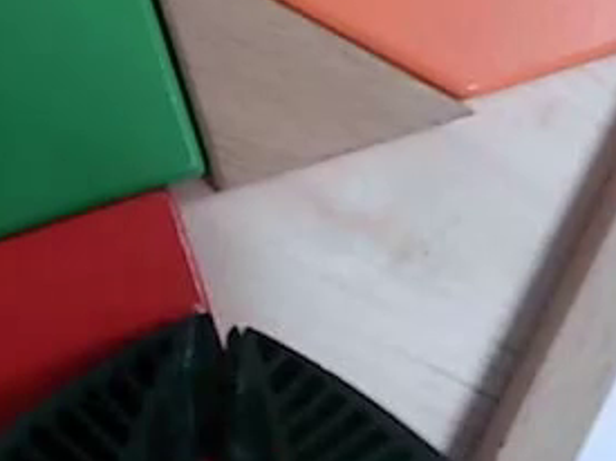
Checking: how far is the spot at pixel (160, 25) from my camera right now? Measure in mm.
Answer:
138 mm
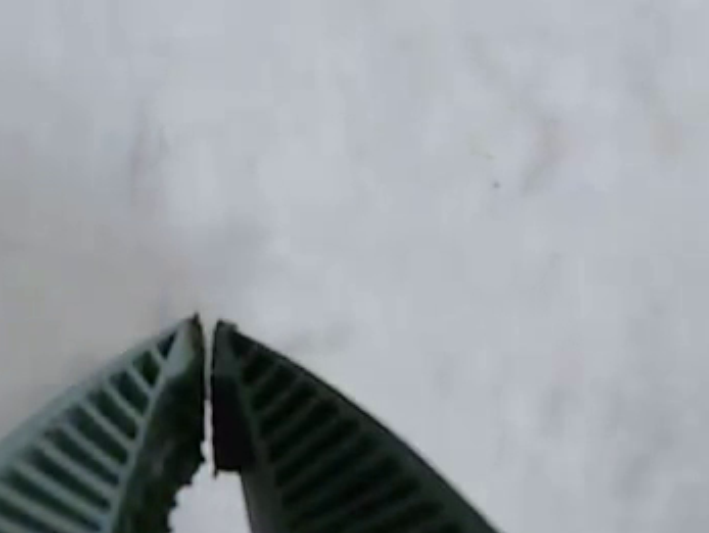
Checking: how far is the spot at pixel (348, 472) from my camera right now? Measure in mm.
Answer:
101 mm
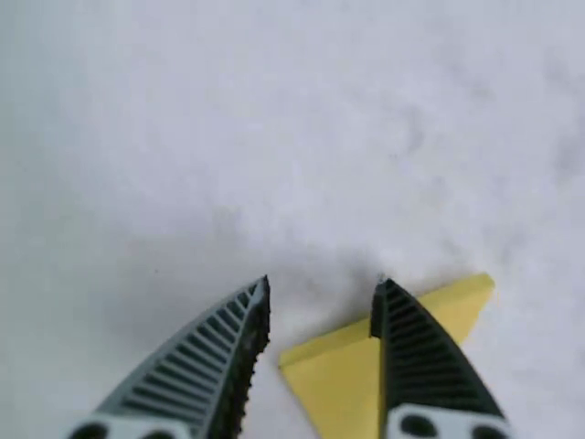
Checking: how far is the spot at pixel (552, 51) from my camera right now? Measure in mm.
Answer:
105 mm
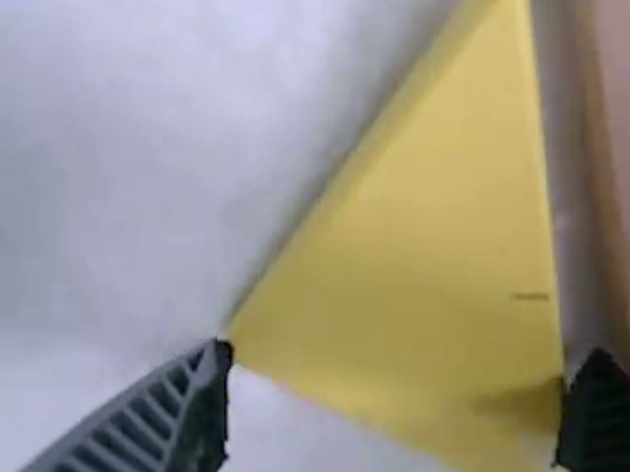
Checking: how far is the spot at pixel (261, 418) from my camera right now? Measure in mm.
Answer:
135 mm
